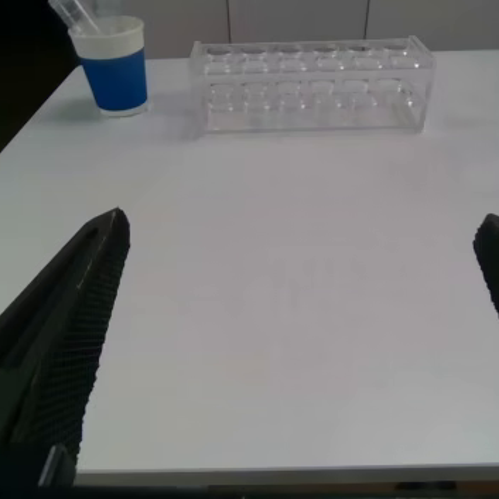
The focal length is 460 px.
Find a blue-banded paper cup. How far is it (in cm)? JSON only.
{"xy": [112, 51], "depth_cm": 46.9}
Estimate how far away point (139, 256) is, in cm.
33.6
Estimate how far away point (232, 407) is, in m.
0.242
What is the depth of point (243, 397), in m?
0.246
